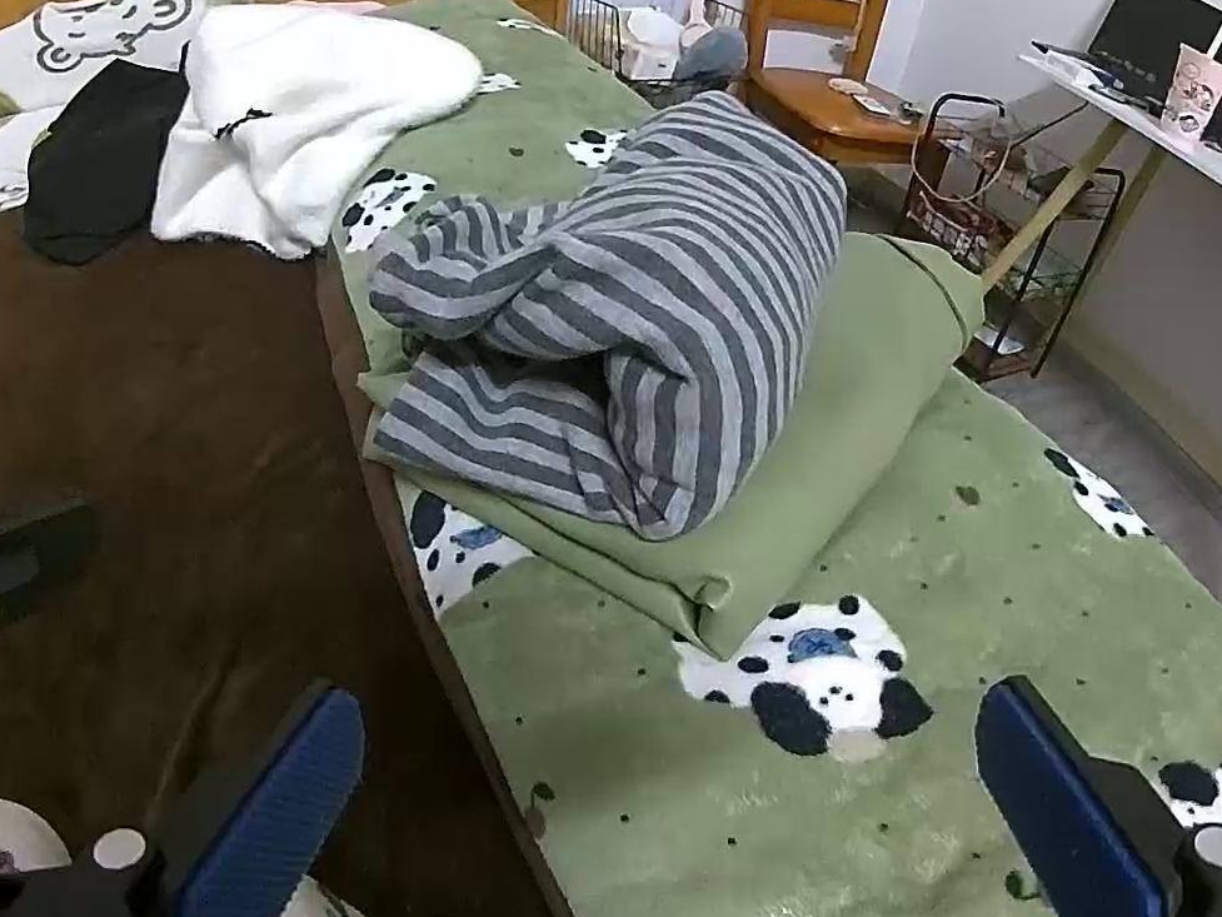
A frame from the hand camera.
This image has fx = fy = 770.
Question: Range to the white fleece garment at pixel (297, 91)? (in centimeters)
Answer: 66.7

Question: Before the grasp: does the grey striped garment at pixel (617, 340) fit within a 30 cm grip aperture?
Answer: Yes

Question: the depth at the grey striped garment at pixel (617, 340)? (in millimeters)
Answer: 282

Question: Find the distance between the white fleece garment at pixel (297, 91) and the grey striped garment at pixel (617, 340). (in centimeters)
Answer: 63.2

